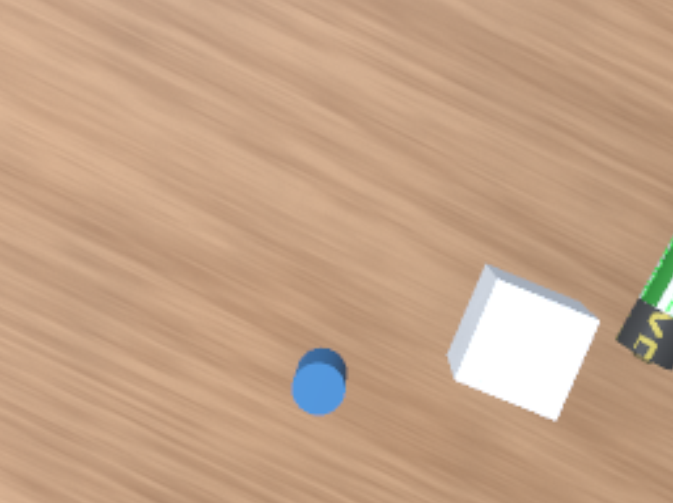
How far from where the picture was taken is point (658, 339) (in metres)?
0.298

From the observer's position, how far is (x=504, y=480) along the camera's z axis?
0.323 meters

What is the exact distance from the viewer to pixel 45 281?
12.61 inches

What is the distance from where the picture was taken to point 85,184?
31.6 cm

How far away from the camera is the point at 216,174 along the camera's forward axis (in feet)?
1.031

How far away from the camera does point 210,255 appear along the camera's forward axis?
12.50 inches

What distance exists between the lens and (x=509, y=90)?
30.8 centimetres

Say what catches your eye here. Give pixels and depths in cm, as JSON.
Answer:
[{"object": "cap", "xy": [320, 381], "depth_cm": 30.1}, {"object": "cube", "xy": [522, 341], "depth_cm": 28.7}]

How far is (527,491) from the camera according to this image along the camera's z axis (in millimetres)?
323
